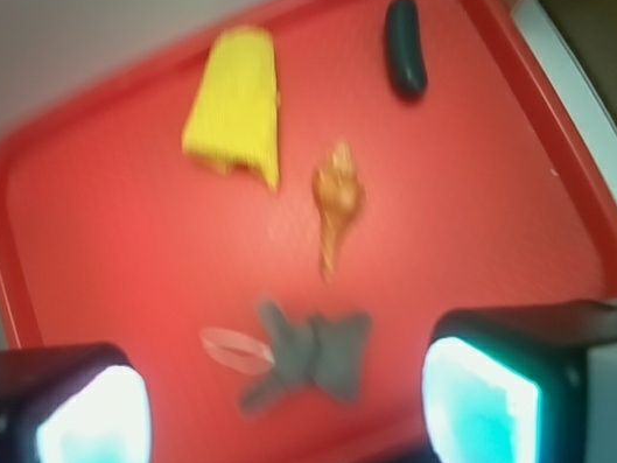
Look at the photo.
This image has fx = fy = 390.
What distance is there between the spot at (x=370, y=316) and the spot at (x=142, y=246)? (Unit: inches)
About 6 in.

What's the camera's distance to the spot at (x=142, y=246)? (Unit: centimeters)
About 26 cm.

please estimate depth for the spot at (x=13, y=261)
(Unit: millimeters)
About 266 mm.

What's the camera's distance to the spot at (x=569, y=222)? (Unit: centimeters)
About 26 cm.

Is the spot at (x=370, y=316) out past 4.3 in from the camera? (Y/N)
Y.

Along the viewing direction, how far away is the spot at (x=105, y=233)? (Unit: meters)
About 0.27 m.

